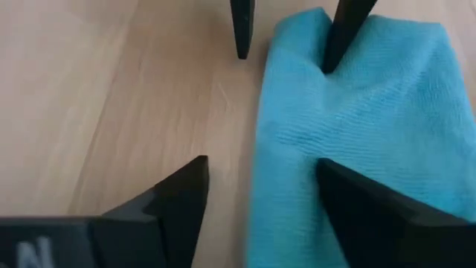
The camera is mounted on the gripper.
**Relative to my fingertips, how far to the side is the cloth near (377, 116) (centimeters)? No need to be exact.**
Estimate: 6 cm to the right.

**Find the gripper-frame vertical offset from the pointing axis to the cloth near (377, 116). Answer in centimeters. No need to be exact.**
You'd move 2 cm up.

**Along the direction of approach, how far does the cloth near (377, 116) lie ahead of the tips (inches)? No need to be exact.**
1 in or so.

